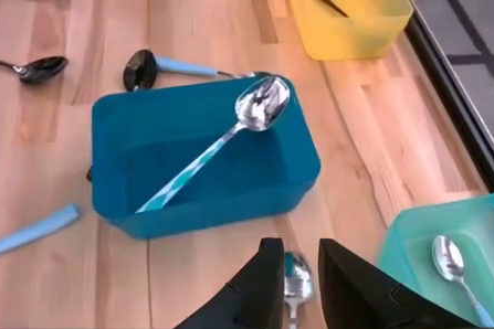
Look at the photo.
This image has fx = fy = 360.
To place the dark spoon at 37,72 at the shiny silver spoon at 296,276, which direction across the image would it travel, left or right? Answer: Right.
Across the image, toward the shiny silver spoon at 296,276, which way does the light blue handle at 66,215 need to go? Left or right? Answer: Right.
relative to the shiny silver spoon at 296,276, is the light blue handle at 66,215 down or up in the photo Answer: Up.
Hey, if I want the gripper to line up with the dark spoon at 37,72, should it head down or up in the picture? Answer: Up.
